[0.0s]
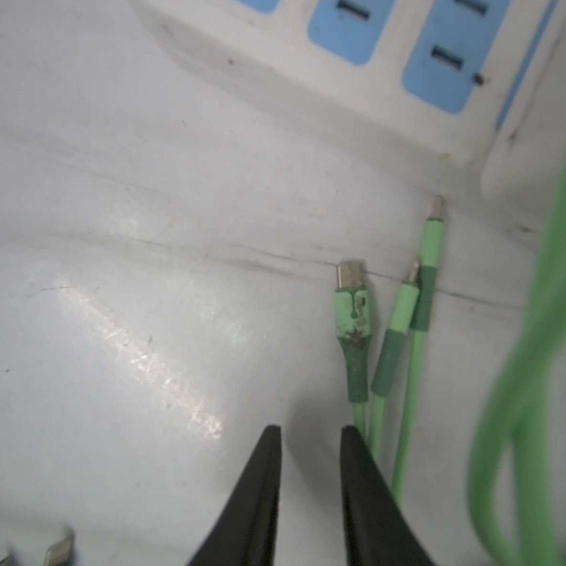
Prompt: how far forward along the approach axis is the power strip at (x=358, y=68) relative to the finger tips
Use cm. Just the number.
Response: 2.1

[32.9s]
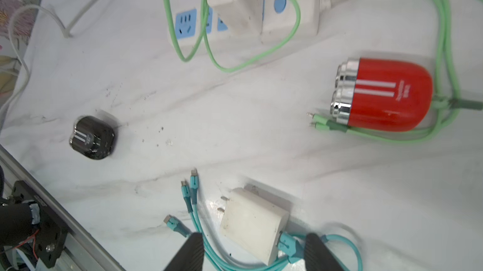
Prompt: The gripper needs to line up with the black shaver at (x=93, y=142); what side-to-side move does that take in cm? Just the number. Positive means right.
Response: -24.9

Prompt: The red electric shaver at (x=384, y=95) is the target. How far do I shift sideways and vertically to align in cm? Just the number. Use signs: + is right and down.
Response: 10.4, -3.4

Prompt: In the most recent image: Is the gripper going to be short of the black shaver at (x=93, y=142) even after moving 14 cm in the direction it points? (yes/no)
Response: Yes.

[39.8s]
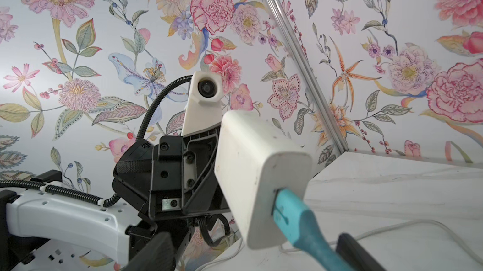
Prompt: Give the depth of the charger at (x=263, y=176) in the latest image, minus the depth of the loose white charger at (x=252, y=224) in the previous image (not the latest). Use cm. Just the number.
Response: -12.3

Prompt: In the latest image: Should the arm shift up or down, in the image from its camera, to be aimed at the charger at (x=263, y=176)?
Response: up

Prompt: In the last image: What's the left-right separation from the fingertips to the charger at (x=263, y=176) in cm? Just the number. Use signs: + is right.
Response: 0.3

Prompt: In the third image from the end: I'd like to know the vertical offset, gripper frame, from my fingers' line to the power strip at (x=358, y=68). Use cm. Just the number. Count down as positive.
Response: -9.3

